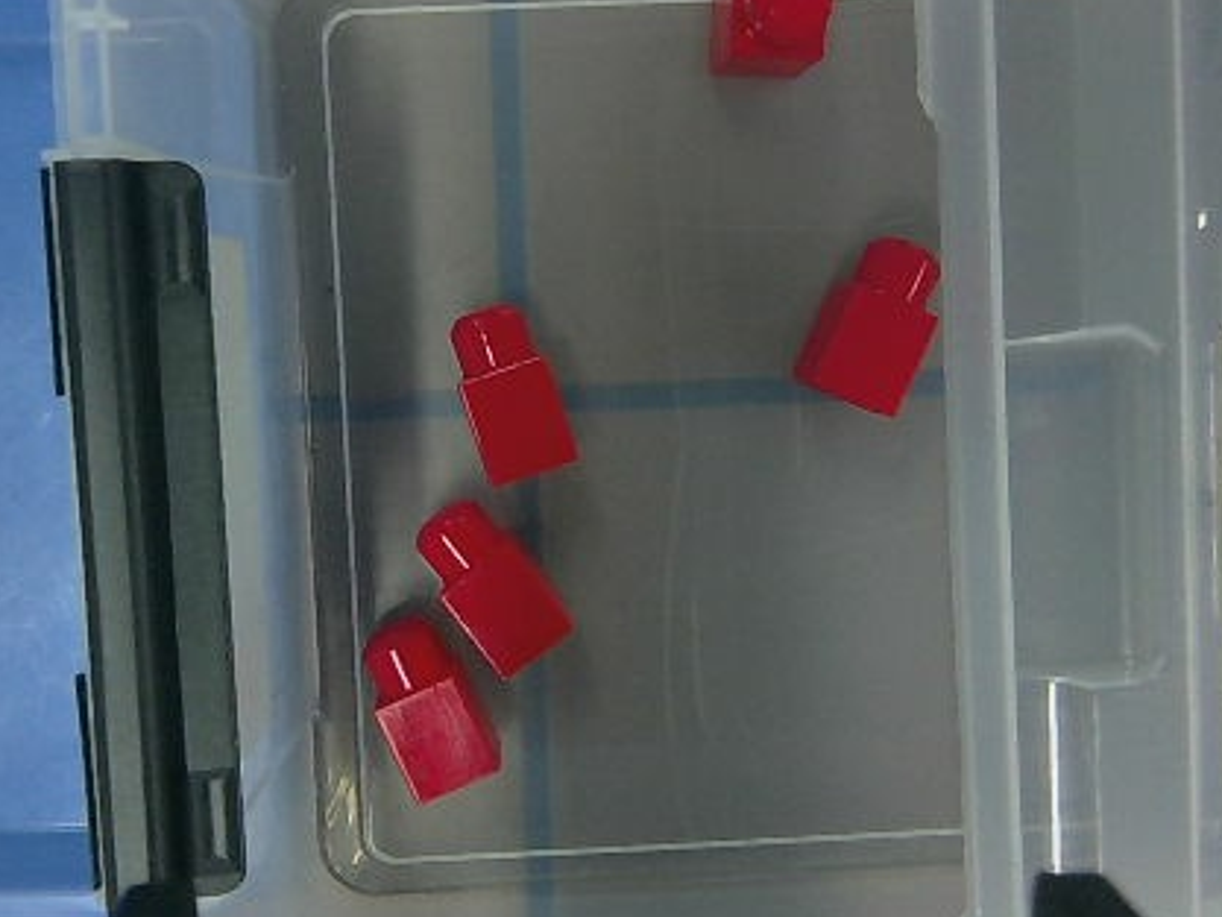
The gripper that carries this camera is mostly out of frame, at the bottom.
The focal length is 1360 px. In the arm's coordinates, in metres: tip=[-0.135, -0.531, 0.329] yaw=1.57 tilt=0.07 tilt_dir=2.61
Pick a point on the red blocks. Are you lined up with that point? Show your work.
Red blocks: pixel (493, 584)
Where the gripper would land: (513, 536)
Gap right in the picture ~ -0.007 m
Gap up in the picture ~ -0.015 m
Picture right, in the arm's axes = (cos(yaw), sin(yaw)) = (cos(1.57), sin(1.57)) = (0.001, 1.000)
Picture up, in the arm's axes = (-sin(yaw), cos(yaw)) = (-1.000, 0.001)
Move = gap right * picture right + gap up * picture up = -0.007 * (0.001, 1.000) + (-0.015) * (-1.000, 0.001) = (0.015, -0.007) m
New position = tip + move = (-0.135, -0.531) + (0.015, -0.007) = (-0.120, -0.538) m
Distance to move = sqrt(0.015**2 + (-0.007)**2) = 0.017 m
Lined up (within 0.02 m)? 0.017 < 0.02, so yes
